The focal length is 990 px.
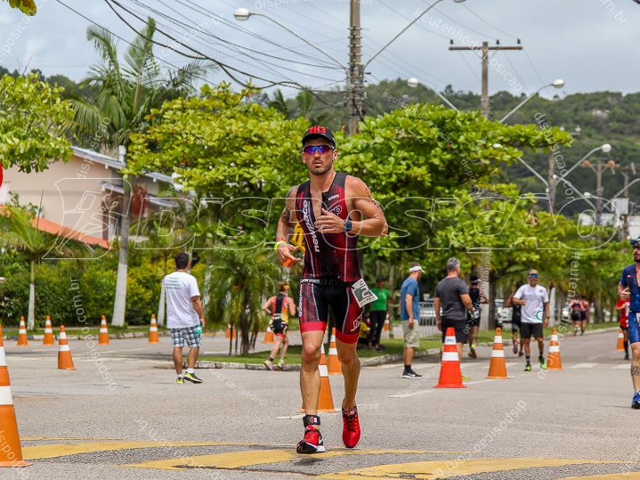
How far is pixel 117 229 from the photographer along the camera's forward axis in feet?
146

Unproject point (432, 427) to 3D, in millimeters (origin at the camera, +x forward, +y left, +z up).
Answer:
(9044, -1022, -1703)

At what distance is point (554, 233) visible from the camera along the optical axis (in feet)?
167

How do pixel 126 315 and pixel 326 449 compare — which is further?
pixel 126 315

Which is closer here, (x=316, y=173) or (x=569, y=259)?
(x=316, y=173)

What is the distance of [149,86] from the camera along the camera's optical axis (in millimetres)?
36045

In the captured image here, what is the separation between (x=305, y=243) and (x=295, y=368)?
12934 millimetres

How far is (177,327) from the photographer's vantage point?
14.5 meters

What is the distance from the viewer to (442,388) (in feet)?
46.9

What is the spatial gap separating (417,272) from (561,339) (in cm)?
2552

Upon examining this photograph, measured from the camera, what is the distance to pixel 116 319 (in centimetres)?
3738

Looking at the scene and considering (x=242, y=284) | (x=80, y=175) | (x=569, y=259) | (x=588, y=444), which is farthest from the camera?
(x=569, y=259)

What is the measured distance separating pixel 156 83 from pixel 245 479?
3181 centimetres

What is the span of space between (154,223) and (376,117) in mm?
18748

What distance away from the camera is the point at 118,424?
29.4 ft

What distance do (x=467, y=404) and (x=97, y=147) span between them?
3257cm

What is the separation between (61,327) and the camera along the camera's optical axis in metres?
18.5

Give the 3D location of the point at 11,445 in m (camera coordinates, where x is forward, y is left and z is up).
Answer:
(6.23, 1.93, -1.29)

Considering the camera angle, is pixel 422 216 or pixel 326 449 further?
pixel 422 216

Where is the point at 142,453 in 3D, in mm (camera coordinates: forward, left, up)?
(6855, 1222, -1474)

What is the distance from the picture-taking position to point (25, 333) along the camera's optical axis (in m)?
26.6

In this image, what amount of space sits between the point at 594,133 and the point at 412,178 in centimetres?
4372

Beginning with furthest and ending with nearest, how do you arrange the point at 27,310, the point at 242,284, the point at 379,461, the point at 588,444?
the point at 27,310 > the point at 242,284 > the point at 588,444 > the point at 379,461
